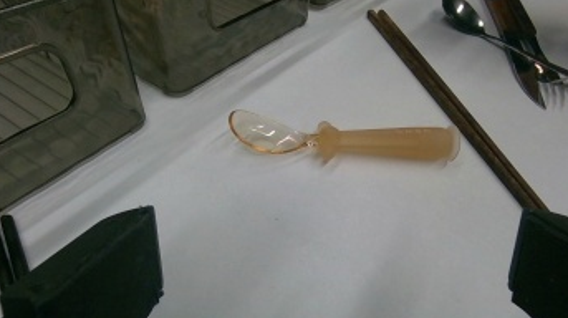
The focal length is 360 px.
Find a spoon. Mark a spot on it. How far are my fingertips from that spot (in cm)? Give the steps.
Where the fingertips would meet: pixel (333, 219), depth: about 11.4 cm
Spoon: pixel (411, 143), depth: about 20.9 cm
Ahead = object depth - fingertip depth = 20.9 - 11.4 = 9.5 cm
Right of the fingertips: about 5.3 cm
Down from the fingertips: about -3.8 cm
Total distance = sqrt(ahead^2 + right^2 + down^2) = sqrt(9.5^2 + 5.3^2 + (-3.8)^2) = 11.5 cm
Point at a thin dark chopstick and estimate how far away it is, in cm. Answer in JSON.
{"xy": [421, 68], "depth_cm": 27.4}
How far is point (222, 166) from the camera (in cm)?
19.4
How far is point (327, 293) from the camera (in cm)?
15.5
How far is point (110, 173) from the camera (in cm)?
18.2
